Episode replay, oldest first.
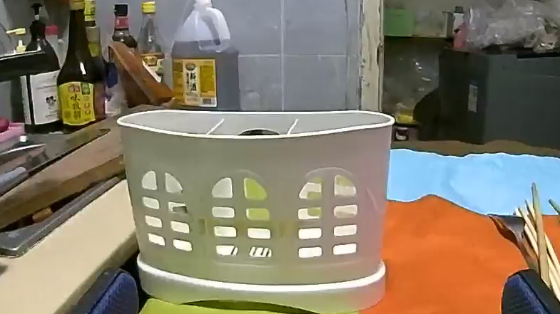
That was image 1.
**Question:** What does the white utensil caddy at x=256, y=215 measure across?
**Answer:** 173 millimetres

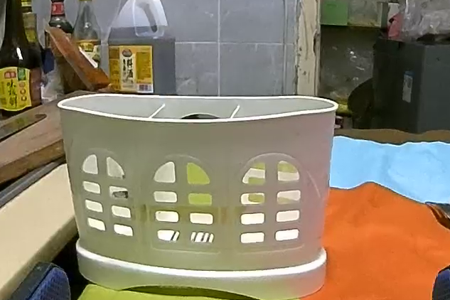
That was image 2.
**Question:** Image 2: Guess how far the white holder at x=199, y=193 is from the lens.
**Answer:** 264 millimetres

